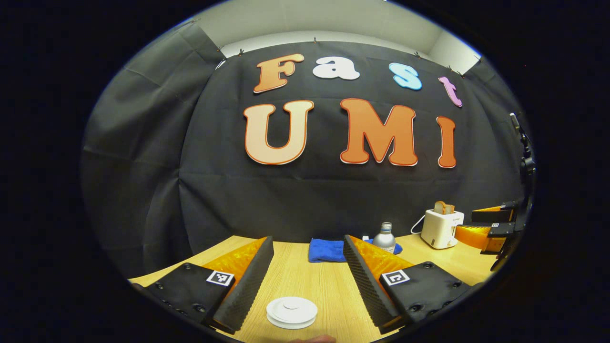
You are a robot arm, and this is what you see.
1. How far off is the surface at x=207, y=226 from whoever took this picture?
0.59 m
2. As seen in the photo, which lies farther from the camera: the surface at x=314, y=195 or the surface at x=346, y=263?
the surface at x=314, y=195
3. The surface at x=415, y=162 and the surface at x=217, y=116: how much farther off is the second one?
0.09 m
